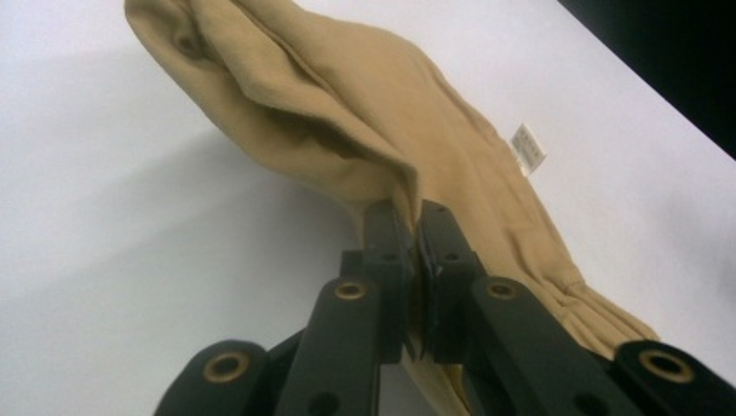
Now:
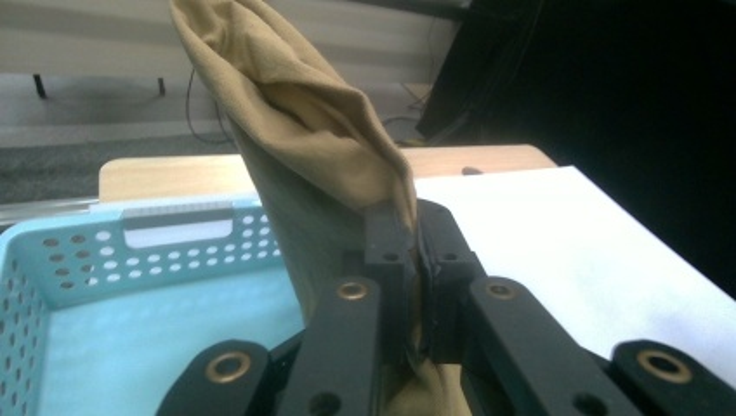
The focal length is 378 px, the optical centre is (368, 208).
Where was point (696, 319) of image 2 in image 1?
[696, 192]
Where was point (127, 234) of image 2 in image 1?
out of view
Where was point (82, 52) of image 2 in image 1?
out of view
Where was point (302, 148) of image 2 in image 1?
moved
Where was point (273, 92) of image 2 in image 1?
moved
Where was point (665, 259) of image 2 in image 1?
[645, 100]
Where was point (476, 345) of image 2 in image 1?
on the gripper
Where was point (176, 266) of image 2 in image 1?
out of view
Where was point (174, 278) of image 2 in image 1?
out of view
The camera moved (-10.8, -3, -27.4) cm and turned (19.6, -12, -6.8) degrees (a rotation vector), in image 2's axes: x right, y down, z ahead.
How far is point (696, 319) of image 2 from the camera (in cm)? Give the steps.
Match in image 1: (696, 192)
Lens distortion: small
With the camera's turn undone = (696, 192) rotated by (-19.6, 12, 6.8) degrees = (895, 399)
Disparity in x = 895 - 696 = 199 px
Pixels from centre = 895 - 368 = 527 px
Depth = (focal length * move right - pixels from centre * move ahead) / disparity = (378 * (-10.8) - 527 * (-27.4)) / 199 = (-4082.4 - (-14439.8)) / 199 = 10357.4 / 199 = 52.0 cm
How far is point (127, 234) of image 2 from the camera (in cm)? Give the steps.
Match in image 1: out of view, so can't triangulate
Depth by eye: about 29.8 cm
